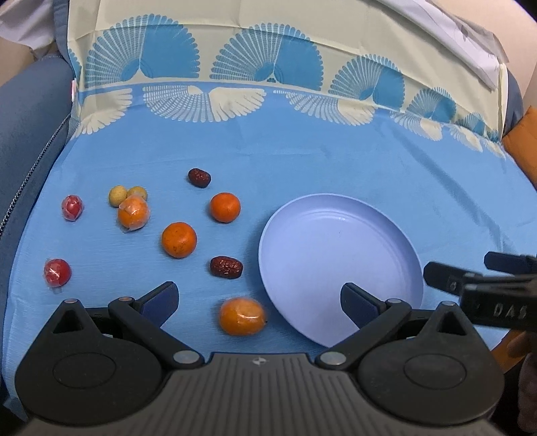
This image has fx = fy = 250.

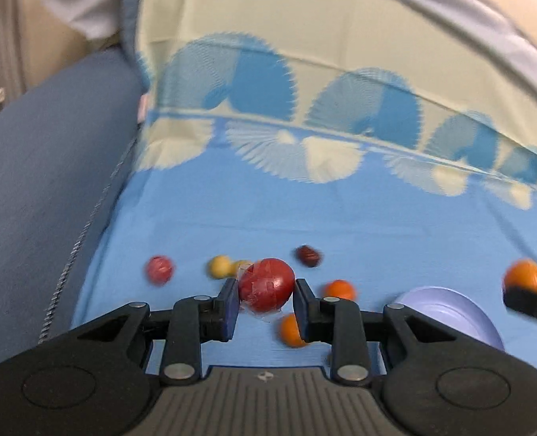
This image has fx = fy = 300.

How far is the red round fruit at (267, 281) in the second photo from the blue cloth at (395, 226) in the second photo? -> Measured point to point, the red round fruit at (267, 281) in the second photo and the blue cloth at (395, 226) in the second photo are 36.8 centimetres apart.
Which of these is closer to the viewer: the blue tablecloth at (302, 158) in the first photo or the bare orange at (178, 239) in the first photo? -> Of the blue tablecloth at (302, 158) in the first photo and the bare orange at (178, 239) in the first photo, the camera is closer to the bare orange.
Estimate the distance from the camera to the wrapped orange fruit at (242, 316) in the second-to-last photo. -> The wrapped orange fruit at (242, 316) in the second-to-last photo sits 23.6 centimetres from the camera.
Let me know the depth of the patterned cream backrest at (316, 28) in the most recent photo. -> The camera is separated from the patterned cream backrest at (316, 28) in the most recent photo by 46.4 centimetres.
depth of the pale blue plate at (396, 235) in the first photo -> The picture puts the pale blue plate at (396, 235) in the first photo at a depth of 32.8 centimetres.
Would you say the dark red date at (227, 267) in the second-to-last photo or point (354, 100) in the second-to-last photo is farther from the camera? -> Of the dark red date at (227, 267) in the second-to-last photo and point (354, 100) in the second-to-last photo, the one sitting further away is point (354, 100) in the second-to-last photo.
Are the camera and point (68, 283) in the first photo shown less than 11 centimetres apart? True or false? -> false
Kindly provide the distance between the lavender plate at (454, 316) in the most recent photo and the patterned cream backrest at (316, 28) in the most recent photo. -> Measured in 3D, the distance from the lavender plate at (454, 316) in the most recent photo to the patterned cream backrest at (316, 28) in the most recent photo is 53.0 centimetres.
